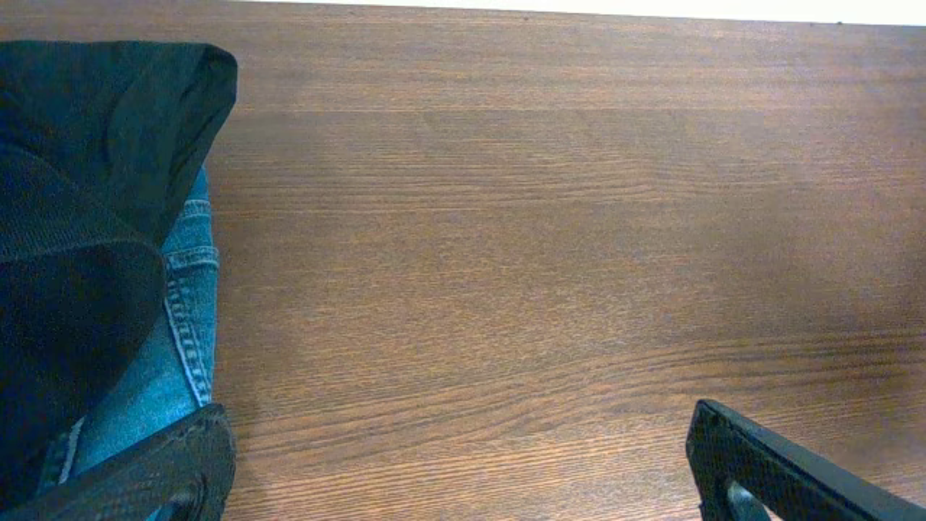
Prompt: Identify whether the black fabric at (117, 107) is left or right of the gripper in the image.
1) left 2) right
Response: 1

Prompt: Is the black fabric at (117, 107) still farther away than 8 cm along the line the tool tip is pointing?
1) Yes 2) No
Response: 1

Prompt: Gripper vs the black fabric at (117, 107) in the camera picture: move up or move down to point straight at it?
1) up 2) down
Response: 1

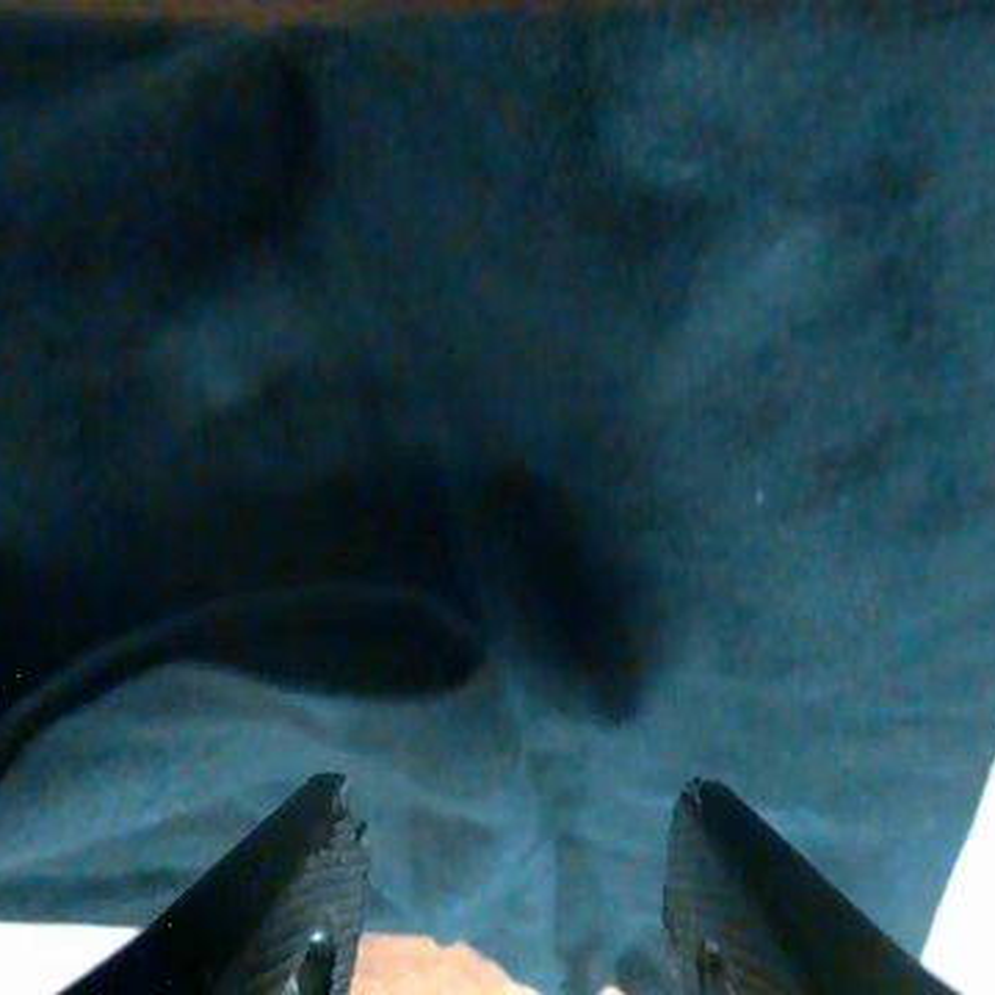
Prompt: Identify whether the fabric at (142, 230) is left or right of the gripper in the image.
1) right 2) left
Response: 2

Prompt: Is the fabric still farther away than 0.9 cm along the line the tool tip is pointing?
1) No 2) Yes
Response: 2

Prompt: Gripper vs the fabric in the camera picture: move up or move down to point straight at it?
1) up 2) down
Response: 1

